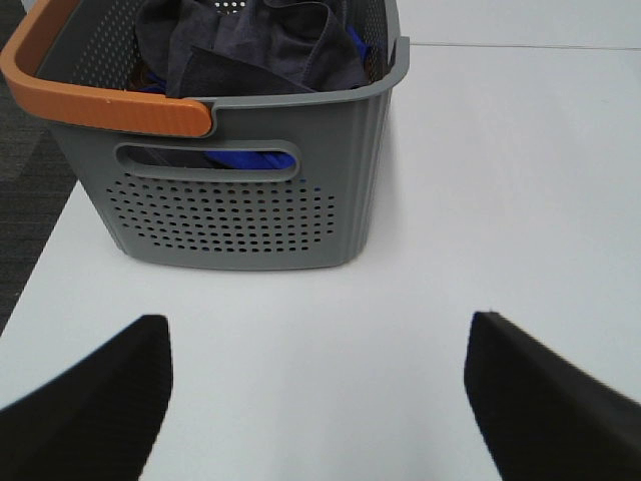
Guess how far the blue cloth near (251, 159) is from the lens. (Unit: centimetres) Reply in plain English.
43.7 cm or so.
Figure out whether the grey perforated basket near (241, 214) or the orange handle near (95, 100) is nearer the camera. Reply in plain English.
I'd say the orange handle.
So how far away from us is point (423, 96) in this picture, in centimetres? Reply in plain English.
61.8 cm from the camera.
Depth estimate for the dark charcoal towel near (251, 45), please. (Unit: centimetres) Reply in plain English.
Estimated at 49.6 cm.
